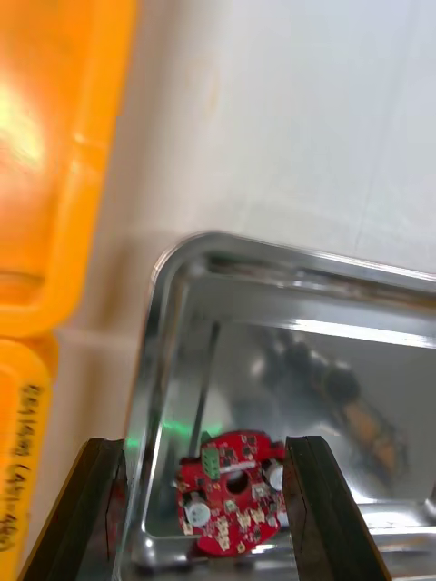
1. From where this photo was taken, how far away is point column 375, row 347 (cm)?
29.0 cm
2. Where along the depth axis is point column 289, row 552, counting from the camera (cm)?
28.8 cm
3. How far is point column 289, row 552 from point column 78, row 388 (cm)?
21.9 cm
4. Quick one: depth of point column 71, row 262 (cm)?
16.3 cm
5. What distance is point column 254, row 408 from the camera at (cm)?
27.0 cm
